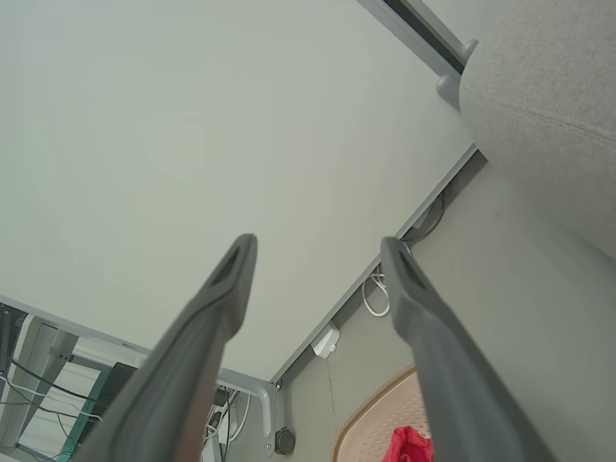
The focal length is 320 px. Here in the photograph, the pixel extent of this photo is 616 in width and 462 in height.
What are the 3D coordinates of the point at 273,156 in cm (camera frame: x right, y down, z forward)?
(-7.2, -15.5, 65.8)

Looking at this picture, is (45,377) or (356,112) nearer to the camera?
(356,112)

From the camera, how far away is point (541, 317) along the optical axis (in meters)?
0.479

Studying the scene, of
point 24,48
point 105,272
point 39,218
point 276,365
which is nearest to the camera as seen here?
point 24,48

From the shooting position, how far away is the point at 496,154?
0.345m

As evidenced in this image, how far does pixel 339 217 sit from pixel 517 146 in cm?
47.3

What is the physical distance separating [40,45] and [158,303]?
0.576 meters

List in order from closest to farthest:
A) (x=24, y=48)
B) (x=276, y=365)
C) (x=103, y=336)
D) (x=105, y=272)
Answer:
(x=24, y=48) → (x=105, y=272) → (x=103, y=336) → (x=276, y=365)

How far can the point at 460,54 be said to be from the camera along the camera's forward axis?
0.601 m

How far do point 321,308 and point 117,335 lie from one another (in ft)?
1.788

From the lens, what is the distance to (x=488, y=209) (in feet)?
2.207

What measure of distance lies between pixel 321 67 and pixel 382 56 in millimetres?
119

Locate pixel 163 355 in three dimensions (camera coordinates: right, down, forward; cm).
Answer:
(-2.9, 2.5, 6.4)

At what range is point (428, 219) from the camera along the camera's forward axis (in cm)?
81.6

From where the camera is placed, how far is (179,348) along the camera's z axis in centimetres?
6.5

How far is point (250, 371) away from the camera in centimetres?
95.8

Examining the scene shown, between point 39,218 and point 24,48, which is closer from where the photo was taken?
point 24,48

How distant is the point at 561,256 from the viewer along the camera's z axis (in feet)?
1.622

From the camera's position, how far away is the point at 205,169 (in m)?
0.655

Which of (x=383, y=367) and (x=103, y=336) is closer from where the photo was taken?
(x=383, y=367)

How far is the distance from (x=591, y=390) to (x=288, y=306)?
25.09 inches

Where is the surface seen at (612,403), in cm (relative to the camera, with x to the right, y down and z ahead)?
(38.1, 21.6, 35.6)

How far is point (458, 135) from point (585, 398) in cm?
52.8
